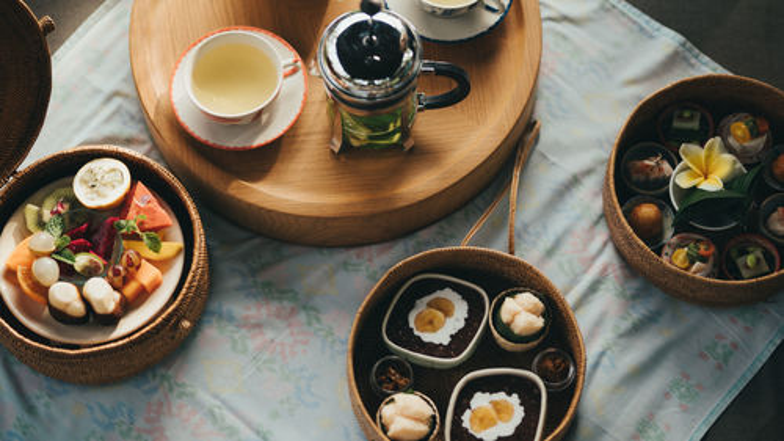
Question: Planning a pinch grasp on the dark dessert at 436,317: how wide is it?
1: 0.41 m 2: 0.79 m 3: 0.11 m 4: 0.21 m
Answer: 3

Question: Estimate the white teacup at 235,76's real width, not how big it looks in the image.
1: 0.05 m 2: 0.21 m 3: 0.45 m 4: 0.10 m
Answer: 4

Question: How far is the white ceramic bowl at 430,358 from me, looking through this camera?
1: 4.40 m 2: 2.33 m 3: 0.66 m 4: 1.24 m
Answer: 4

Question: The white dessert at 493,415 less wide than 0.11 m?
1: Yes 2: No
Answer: 1

